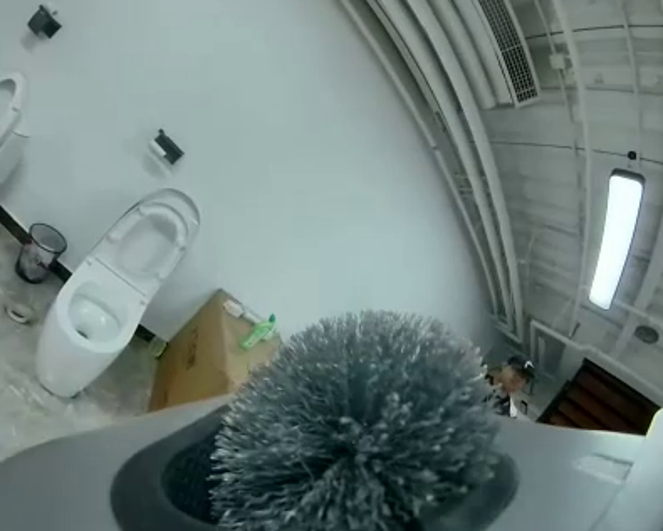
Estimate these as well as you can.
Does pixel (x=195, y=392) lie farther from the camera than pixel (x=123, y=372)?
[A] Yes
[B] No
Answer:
B
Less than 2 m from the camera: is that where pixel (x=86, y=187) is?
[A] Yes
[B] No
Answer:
A
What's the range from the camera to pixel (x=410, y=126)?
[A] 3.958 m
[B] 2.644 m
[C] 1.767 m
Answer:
C
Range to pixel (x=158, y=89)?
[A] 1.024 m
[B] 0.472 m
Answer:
A
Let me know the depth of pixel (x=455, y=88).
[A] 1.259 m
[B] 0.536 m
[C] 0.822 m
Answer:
A
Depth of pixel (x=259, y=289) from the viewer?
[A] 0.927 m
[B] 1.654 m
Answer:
B
